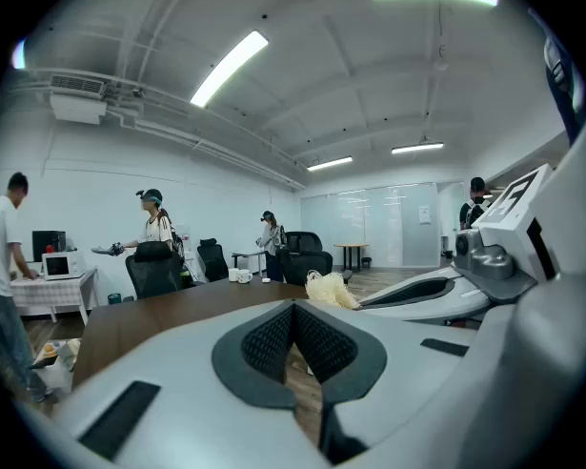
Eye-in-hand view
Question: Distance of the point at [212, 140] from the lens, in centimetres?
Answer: 275.3 cm.

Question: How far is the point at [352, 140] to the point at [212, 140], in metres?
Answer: 4.120 m.

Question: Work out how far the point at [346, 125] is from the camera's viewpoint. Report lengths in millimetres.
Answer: 3489 mm.

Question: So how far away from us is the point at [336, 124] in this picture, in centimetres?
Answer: 350.1 cm.

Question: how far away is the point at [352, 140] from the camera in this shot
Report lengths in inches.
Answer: 158.9 in.

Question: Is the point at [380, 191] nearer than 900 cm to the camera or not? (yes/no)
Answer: Yes.

